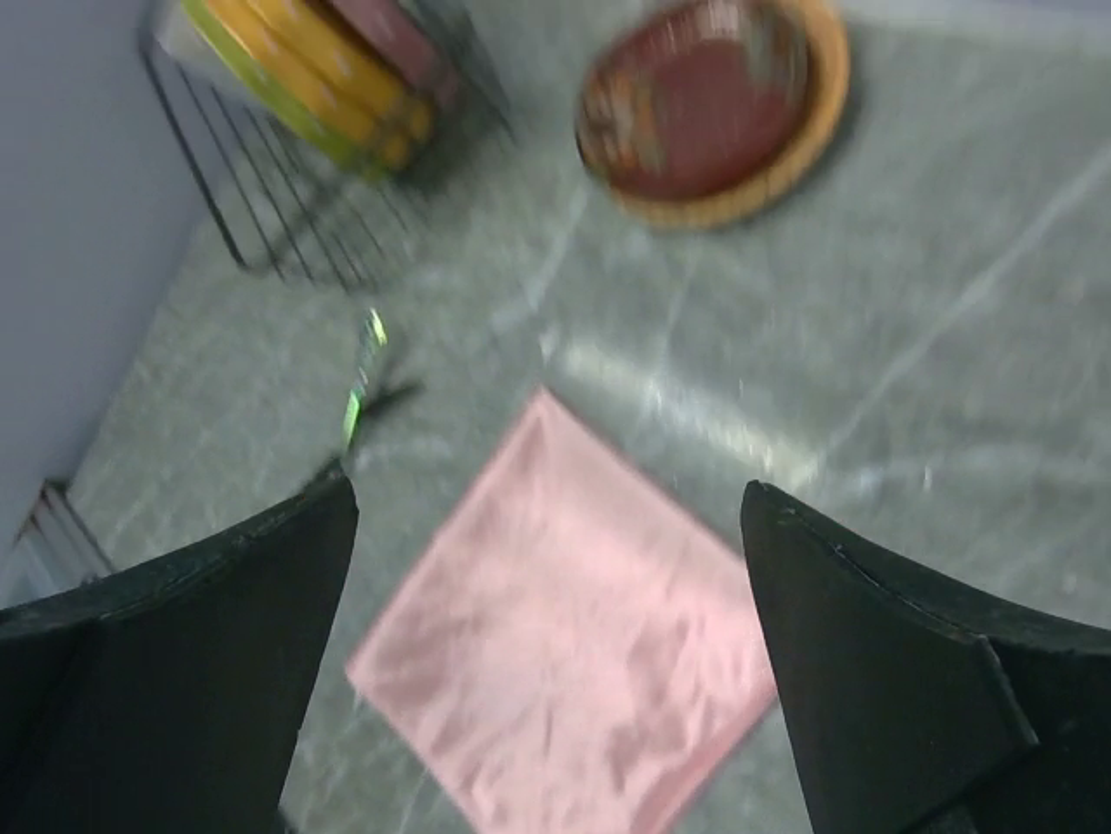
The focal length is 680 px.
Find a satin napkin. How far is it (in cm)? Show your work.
Pixel: (565, 659)
Edge pixels: (431, 545), (709, 772)
Apparent size = √((709 − 431)² + (772 − 545)²) = 359 px
Physical size ≈ 24.3 cm
Distance from the camera = focal length × physical size ÷ apparent size = 680 × 24.3 ÷ 359 = 46.0 cm
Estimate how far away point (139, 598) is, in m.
0.083
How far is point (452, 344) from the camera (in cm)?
54.1
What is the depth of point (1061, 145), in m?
0.362
